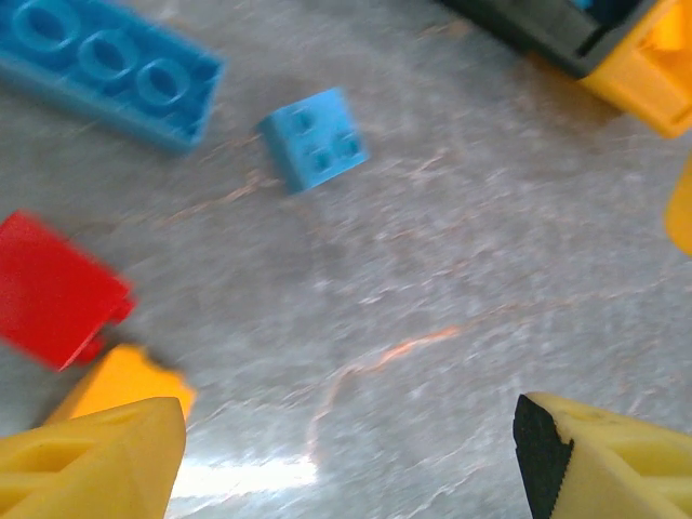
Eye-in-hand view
Identify the direction, left or right, in which the blue lego located at [88, 56] must move to be horizontally centred in the picture. Right.
Please state whether the small blue brick located at [316, 145] is down or up from the blue lego located at [88, 56] in the image frame. Down.
If the small blue brick located at [316, 145] stays put, which way does the blue lego located at [88, 56] go to reach it, right or left? Right.
